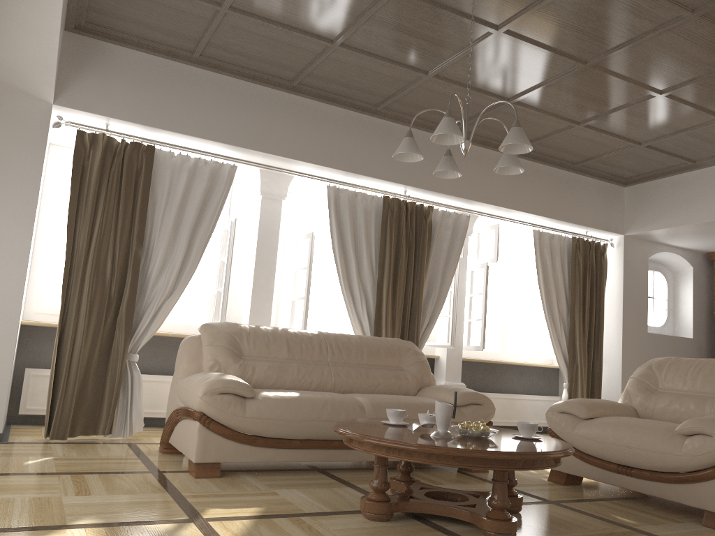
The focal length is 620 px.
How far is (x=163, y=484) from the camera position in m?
3.20

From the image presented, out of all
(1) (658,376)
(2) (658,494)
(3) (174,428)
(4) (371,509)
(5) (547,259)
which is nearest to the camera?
(4) (371,509)

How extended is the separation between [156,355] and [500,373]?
3834mm

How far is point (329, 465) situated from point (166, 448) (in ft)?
3.53

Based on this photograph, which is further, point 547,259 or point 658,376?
point 547,259

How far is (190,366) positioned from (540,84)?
3312 mm

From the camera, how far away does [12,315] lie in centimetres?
409

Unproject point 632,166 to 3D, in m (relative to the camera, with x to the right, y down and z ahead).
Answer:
(2.86, -1.06, 6.44)

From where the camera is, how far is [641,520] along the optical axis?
3213 millimetres

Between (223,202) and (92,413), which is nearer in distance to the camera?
(92,413)

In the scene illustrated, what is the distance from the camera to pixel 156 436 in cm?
476

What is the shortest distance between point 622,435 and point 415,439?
1.66 m

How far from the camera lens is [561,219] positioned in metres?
6.51

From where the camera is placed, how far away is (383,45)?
14.3 feet

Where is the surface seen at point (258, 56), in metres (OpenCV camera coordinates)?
(-0.75, -1.59, 4.66)

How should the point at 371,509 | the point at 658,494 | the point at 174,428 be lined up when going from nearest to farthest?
1. the point at 371,509
2. the point at 658,494
3. the point at 174,428

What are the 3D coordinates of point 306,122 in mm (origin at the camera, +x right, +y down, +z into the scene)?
(-433, -1227, 5219)

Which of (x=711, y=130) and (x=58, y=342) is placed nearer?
(x=58, y=342)

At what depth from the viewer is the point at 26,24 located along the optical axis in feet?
10.5

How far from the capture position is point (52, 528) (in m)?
2.33

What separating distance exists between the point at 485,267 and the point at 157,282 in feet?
10.9

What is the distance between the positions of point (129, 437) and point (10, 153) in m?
2.17

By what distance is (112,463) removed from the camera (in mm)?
3613
